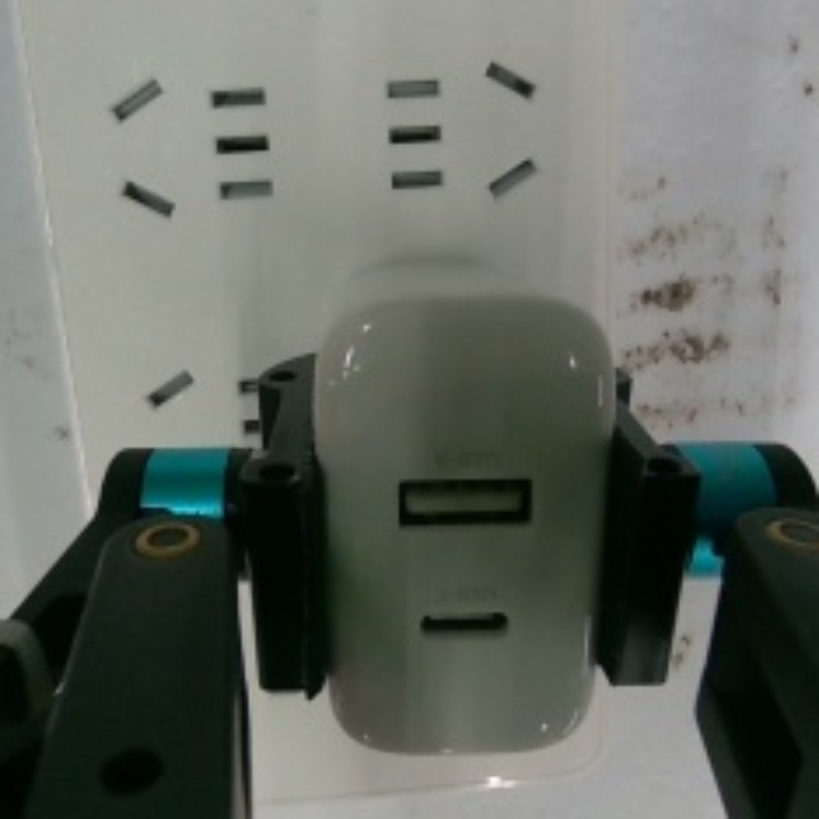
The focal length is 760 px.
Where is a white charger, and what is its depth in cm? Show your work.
Location: (463, 397)
Edge pixels: (327, 507), (603, 507)
Size in pixels = 603 - 327 = 276 px
True size ~ 3.2 cm
Distance = focal length * true size / size in pixels = 760 * 3.2 / 276 = 8.8 cm
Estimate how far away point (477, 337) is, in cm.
8.3
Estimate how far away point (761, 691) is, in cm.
7.1
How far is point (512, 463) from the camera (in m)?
0.086
